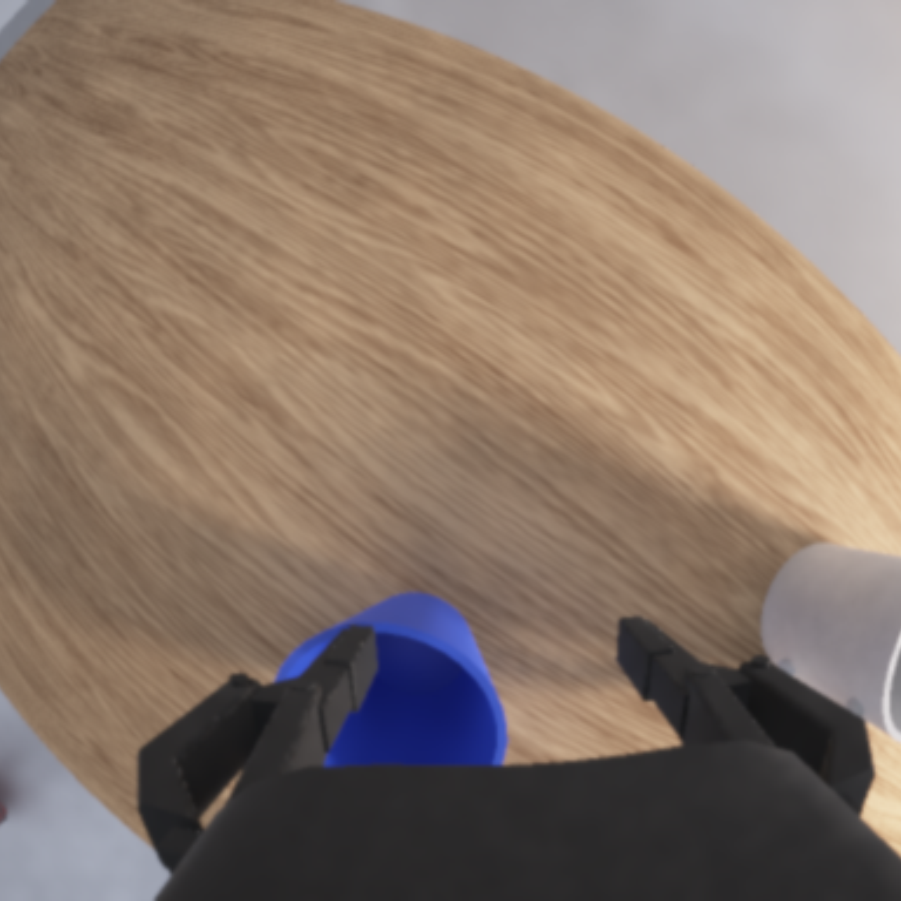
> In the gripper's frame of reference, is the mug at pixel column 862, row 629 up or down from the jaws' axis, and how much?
14 mm down
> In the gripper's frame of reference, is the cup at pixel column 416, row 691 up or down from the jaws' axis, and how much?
57 mm down
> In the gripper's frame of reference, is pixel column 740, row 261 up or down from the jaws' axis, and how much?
159 mm up
